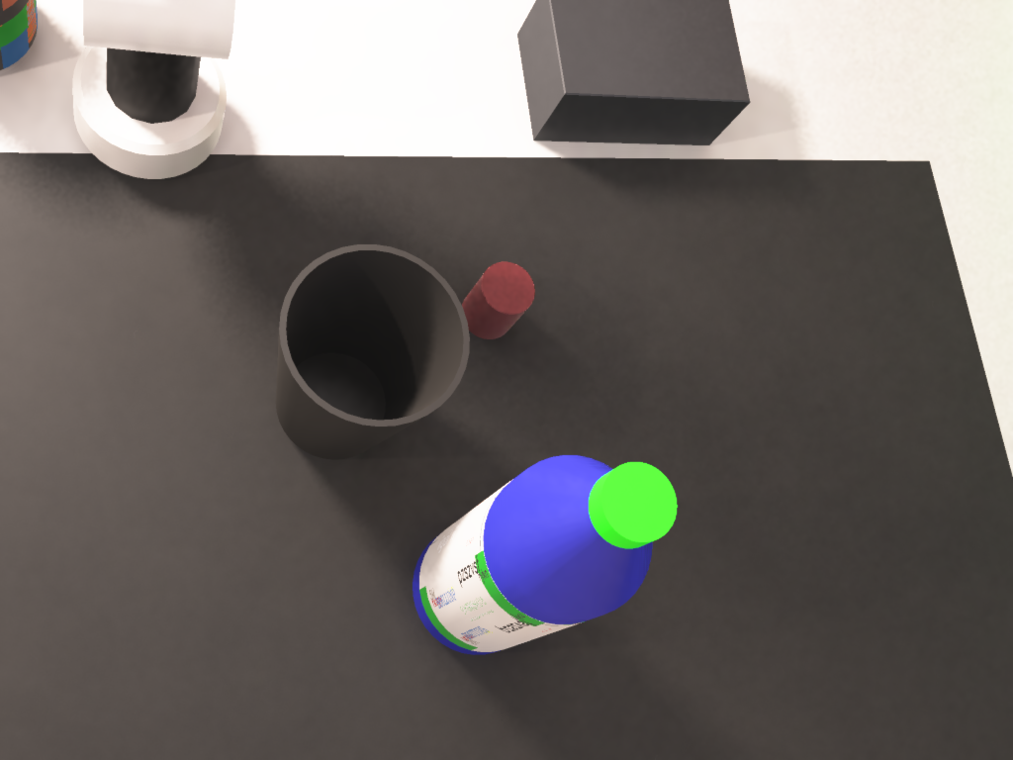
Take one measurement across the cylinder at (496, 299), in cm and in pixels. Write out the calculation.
Actual size ~ 2.9 cm
Endpoints: (476, 282), (518, 318)
Size in pixels = sqrt((518 - 476)**2 + (318 - 282)**2) = 55 px
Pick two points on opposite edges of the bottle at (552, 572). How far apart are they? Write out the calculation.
Actual size ~ 6.5 cm
Endpoints: (518, 475), (572, 626)
Size in pixels = sqrt((572 - 518)**2 + (626 - 475)**2) = 160 px
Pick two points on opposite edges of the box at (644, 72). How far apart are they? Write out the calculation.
Actual size ~ 13.1 cm
Endpoints: (523, 72), (743, 72)
Size in pixels = 743 - 523 = 220 px
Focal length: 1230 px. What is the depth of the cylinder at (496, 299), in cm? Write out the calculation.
Depth = focal length * actual size / size in pixels = 1230 * 2.9 / 55 = 64.9 cm
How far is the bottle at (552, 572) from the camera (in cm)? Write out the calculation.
Depth = focal length * actual size / size in pixels = 1230 * 6.5 / 160 = 50.0 cm
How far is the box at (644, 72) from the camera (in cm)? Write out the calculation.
Depth = focal length * actual size / size in pixels = 1230 * 13.1 / 220 = 73.2 cm
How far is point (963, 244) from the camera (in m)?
0.817
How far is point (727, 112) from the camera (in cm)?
73.7
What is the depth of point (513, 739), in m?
0.626
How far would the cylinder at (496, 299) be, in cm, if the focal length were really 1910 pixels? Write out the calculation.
Depth = focal length * actual size / size in pixels = 1910 * 2.9 / 55 = 100.7 cm
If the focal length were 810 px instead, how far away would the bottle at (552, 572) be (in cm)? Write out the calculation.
Depth = focal length * actual size / size in pixels = 810 * 6.5 / 160 = 32.9 cm
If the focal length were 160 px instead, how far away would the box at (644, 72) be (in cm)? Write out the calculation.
Depth = focal length * actual size / size in pixels = 160 * 13.1 / 220 = 9.5 cm
